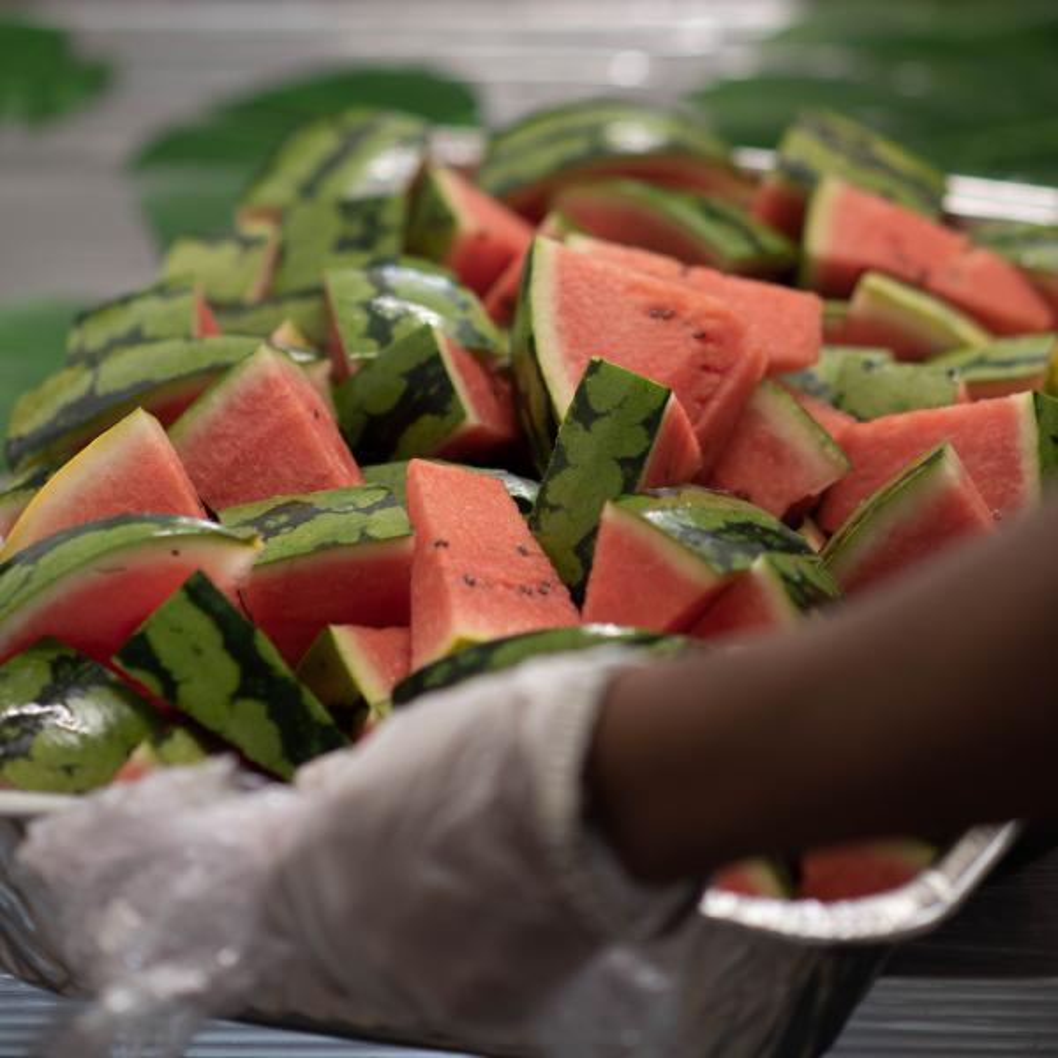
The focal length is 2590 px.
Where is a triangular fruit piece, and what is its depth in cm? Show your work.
Pixel: (741, 295)
Edge pixels: (570, 235), (820, 341)
Size in pixels = √((820 − 570)² + (341 − 235)²) = 272 px
Real size ≈ 11.9 cm
Depth = focal length × real size ÷ size in pixels = 2590 × 11.9 ÷ 272 = 113.3 cm
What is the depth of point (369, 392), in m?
1.10
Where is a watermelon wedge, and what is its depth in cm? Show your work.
Pixel: (626, 339)
Edge pixels: (517, 316), (759, 378)
Size in pixels = √((759 − 517)² + (378 − 316)²) = 250 px
Real size ≈ 10.2 cm
Depth = focal length × real size ÷ size in pixels = 2590 × 10.2 ÷ 250 = 105.7 cm
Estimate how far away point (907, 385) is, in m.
1.15
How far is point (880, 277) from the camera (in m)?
1.27
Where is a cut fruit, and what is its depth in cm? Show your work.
Pixel: (531, 649)
Edge pixels: (397, 685), (690, 642)
Size in pixels = √((690 − 397)² + (685 − 642)²) = 296 px
Real size ≈ 9.9 cm
Depth = focal length × real size ÷ size in pixels = 2590 × 9.9 ÷ 296 = 86.6 cm
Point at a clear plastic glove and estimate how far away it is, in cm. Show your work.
Pixel: (367, 873)
Edge pixels: (60, 921), (690, 889)
Size in pixels = √((690 − 60)² + (921 − 889)²) = 631 px
Real size ≈ 18.6 cm
Depth = focal length × real size ÷ size in pixels = 2590 × 18.6 ÷ 631 = 76.3 cm
